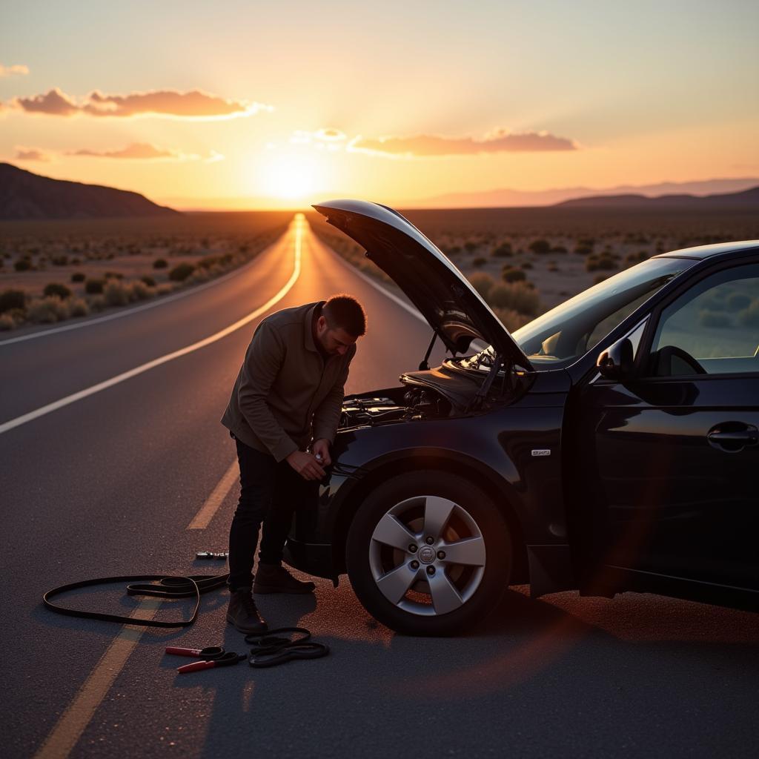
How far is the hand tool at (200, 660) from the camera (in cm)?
463.3
